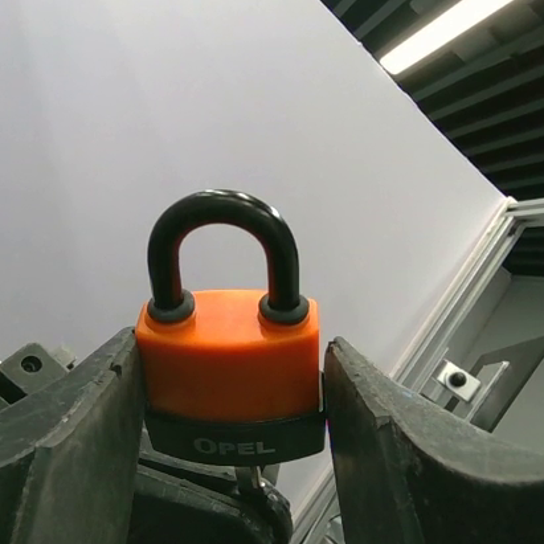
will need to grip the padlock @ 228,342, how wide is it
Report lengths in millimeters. 40 millimeters
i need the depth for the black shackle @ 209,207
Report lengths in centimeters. 11.0 centimeters
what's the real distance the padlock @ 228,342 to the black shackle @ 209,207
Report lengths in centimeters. 3.0 centimeters
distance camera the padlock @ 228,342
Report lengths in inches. 4.8 inches
